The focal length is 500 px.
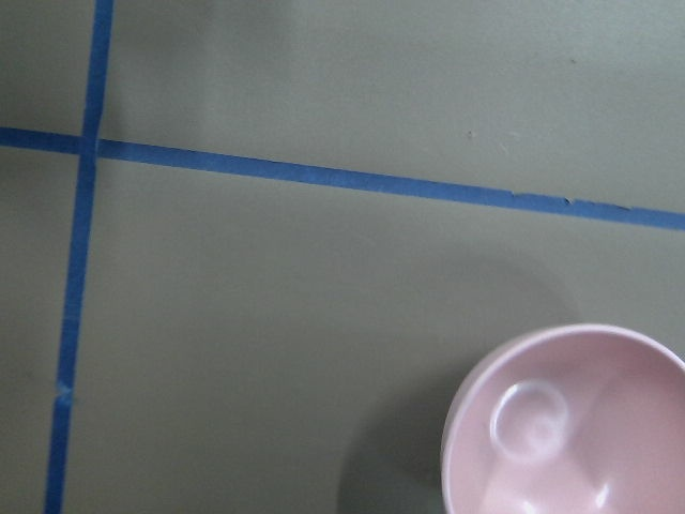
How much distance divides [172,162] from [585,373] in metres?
0.263

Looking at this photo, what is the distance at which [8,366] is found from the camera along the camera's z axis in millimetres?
272

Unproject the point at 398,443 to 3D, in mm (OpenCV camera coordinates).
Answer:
(32, 105, 285)

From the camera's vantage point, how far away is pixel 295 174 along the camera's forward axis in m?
0.276

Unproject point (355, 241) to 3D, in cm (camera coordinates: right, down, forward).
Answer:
(0.7, -1.0, 27.9)

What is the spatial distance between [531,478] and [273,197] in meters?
0.218

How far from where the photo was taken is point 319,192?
0.277 meters

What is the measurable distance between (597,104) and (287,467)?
0.271m

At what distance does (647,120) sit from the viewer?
0.933 ft

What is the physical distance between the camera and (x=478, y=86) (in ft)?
0.915

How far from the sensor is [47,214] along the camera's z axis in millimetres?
269

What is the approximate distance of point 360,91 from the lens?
27.6cm

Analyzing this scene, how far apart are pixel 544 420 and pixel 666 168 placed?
0.161 metres

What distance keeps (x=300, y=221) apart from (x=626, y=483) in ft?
0.788

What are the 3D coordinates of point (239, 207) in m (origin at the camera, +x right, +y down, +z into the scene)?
(-0.057, -0.029, 0.275)

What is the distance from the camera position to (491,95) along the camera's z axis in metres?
0.280

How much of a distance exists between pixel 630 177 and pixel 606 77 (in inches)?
2.30

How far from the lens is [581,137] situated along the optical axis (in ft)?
0.928
